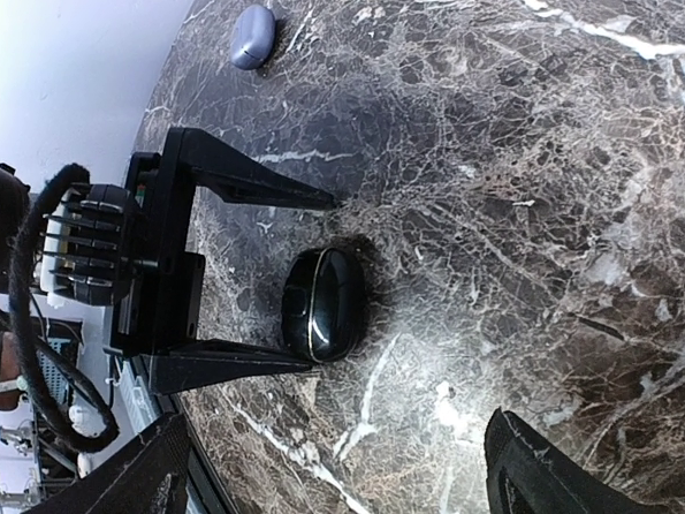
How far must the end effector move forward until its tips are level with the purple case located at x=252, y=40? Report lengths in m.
About 0.257 metres
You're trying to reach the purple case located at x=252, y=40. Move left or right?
Left
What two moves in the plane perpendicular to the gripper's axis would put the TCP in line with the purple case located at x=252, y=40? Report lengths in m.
Left 0.067 metres / up 0.107 metres
